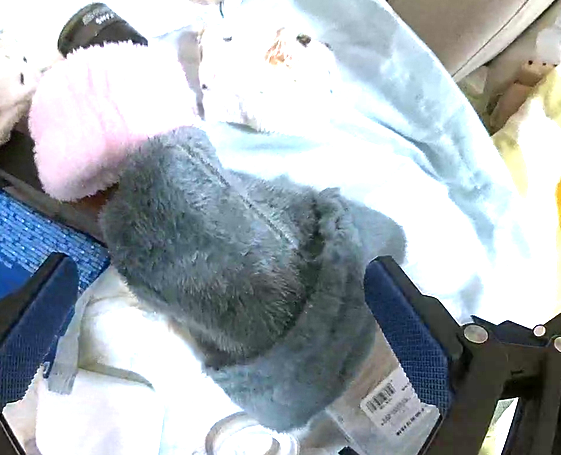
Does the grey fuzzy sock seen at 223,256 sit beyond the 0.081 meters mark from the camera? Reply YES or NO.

YES

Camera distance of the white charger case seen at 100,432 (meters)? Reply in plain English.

Approximately 0.136 meters.

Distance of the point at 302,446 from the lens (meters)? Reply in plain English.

Depth: 0.162 meters.

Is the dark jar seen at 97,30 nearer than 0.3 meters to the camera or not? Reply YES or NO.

YES

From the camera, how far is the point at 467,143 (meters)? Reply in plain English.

0.193 meters from the camera.

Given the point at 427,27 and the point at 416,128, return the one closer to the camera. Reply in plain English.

Pretty sure it's the point at 416,128.

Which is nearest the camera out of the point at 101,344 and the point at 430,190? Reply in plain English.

Looks like the point at 101,344.

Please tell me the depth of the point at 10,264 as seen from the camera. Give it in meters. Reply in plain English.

Somewhere near 0.115 meters.

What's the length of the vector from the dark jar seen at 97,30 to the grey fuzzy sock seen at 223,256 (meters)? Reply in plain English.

It comes to 0.130 meters.

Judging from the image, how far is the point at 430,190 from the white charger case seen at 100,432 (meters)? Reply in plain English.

Best guess: 0.220 meters.

